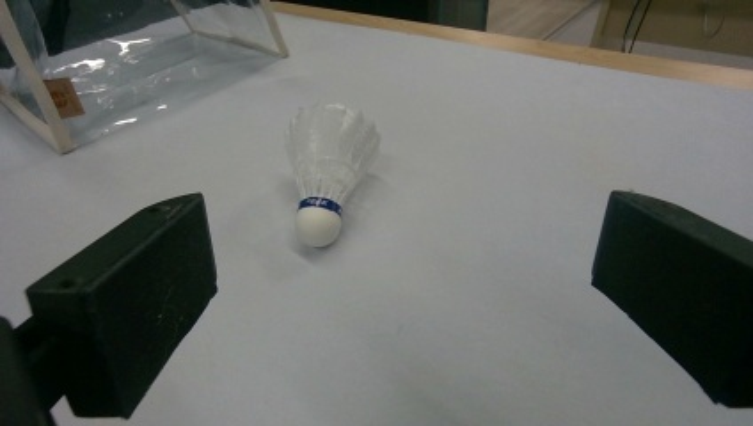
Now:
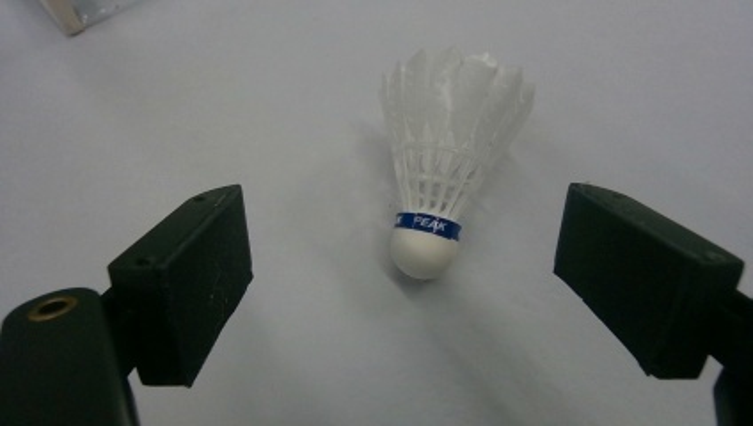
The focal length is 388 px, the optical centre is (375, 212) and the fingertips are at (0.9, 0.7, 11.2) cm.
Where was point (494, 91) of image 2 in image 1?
[346, 122]
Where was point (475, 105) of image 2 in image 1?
[335, 130]
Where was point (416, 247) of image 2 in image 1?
[309, 216]
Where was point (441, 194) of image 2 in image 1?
[323, 185]
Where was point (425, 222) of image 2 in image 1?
[313, 201]
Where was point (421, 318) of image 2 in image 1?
[324, 277]
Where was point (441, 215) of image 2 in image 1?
[324, 196]
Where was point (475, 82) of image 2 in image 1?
[334, 117]
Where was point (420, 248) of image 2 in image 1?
[311, 216]
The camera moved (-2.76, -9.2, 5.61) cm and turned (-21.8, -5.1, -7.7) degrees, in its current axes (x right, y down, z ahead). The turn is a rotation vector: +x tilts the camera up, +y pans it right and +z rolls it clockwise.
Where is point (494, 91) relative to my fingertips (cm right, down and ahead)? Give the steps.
Match in image 1: (346, 122)
Lens distortion: small
Corrected for the turn = (346, 122) rotated by (21.8, 5.1, 7.7) degrees = (405, -59)
Disparity in y = -59 − 91 = -150 px
Pixels from centre = -59 − 212 = -271 px
Depth = (focal length × move down − pixels from centre × move ahead) / disparity = (388 × (-9.2) − (-271) × 5.61) / (-150) = (-3569.6 − (-1520.31)) / (-150) = -2049.29 / (-150) = 13.7 cm
Right of the camera = (x − centre x) × depth / focal length = (494 − 375) × 13.7 / 388 = 4.2 cm
Down from the camera = (y − centre y) × depth / focal length = (91 − 212) × 13.7 / 388 = -4.3 cm
From the fingertips = (right, down, depth) − fingertips = (4.2, -4.3, 13.7) − (0.9, 0.7, 11.2) = (3.3, -5.0, 2.5) cm
Would the fingertips close on that exact spot? no
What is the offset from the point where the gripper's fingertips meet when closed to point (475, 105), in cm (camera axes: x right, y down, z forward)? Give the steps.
Match in image 1: (335, 130)
Lens distortion: small
Corrected for the turn = (335, 130) rotated by (21.8, 5.1, 7.7) degrees = (390, -49)
Disparity in y = -49 − 105 = -154 px
Pixels from centre = -49 − 212 = -261 px
Depth = (focal length × move down − pixels from centre × move ahead) / disparity = (388 × (-9.2) − (-261) × 5.61) / (-154) = (-3569.6 − (-1464.21)) / (-154) = -2105.39 / (-154) = 13.7 cm
Right of the camera = (x − centre x) × depth / focal length = (475 − 375) × 13.7 / 388 = 3.5 cm
Down from the camera = (y − centre y) × depth / focal length = (105 − 212) × 13.7 / 388 = -3.8 cm
From the fingertips = (right, down, depth) − fingertips = (3.5, -3.8, 13.7) − (0.9, 0.7, 11.2) = (2.6, -4.5, 2.5) cm
Would the fingertips close on that exact spot? no
